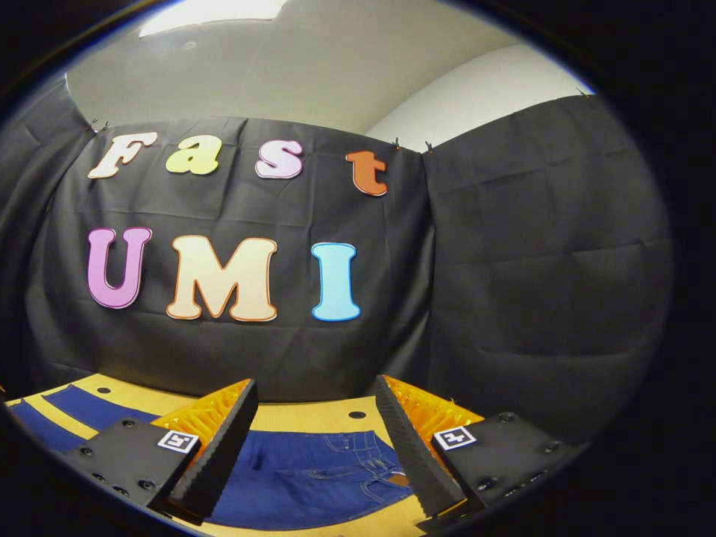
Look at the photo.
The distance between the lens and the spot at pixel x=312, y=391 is 0.70 meters.
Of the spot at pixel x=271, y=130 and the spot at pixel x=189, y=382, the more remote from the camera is the spot at pixel x=271, y=130.
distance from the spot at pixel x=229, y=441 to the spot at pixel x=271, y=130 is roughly 1.08 meters
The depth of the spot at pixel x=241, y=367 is 0.61 meters.
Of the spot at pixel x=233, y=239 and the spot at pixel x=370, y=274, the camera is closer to the spot at pixel x=233, y=239.
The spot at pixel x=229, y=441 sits 0.07 meters from the camera.
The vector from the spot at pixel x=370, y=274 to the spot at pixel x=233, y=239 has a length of 0.49 meters.
